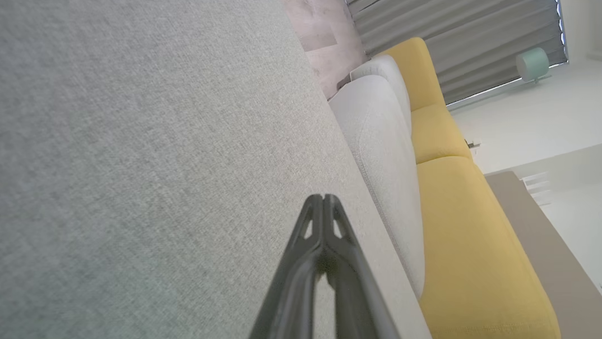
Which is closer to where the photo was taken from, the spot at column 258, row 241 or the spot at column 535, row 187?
the spot at column 258, row 241
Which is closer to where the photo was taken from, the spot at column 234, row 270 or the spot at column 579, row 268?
the spot at column 234, row 270
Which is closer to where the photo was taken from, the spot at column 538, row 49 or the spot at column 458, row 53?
the spot at column 538, row 49
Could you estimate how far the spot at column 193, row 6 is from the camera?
roughly 20.1 cm
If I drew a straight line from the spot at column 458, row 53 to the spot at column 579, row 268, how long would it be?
roughly 285.7 cm
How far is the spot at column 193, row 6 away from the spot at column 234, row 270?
roughly 18.3 cm
